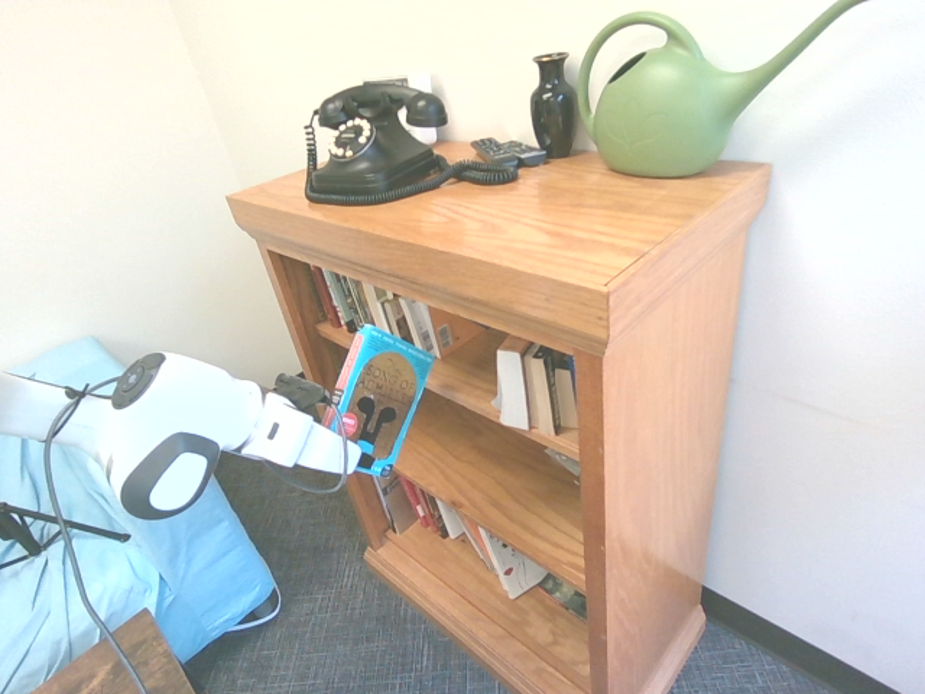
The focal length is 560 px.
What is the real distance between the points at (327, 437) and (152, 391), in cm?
19.2
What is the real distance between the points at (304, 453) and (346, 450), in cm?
5.1
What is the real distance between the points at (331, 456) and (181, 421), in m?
0.168
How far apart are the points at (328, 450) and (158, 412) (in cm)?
18.6
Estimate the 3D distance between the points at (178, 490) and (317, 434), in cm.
15.4
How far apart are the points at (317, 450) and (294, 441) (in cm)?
3.1
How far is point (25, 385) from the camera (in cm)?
57.6
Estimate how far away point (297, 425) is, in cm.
64.8
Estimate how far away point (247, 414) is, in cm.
64.4
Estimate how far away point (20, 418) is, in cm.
58.2
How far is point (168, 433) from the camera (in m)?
0.587
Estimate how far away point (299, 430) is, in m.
0.647
